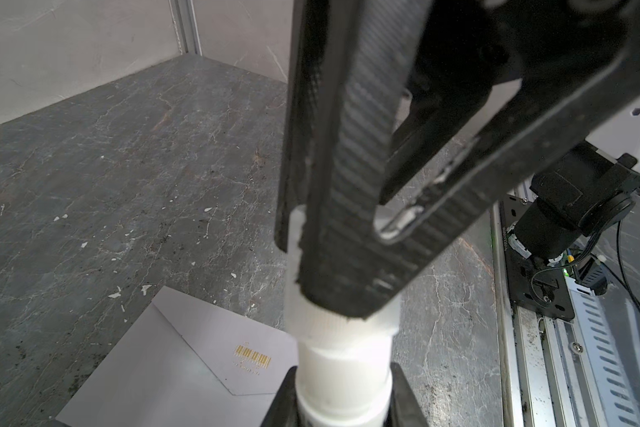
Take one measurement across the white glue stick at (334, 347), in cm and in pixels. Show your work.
Real span ≈ 2.2 cm
Edge pixels: (298, 347), (391, 347)
Apparent span = 391 − 298 = 93 px
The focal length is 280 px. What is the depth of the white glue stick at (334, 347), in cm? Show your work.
Distance from the camera = focal length × real span ÷ apparent span = 280 × 2.2 ÷ 93 = 6.6 cm
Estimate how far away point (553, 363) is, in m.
0.289
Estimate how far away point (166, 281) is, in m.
0.282
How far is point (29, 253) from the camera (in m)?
0.277
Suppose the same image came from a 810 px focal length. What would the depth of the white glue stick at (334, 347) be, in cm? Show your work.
Distance from the camera = focal length × real span ÷ apparent span = 810 × 2.2 ÷ 93 = 19.2 cm
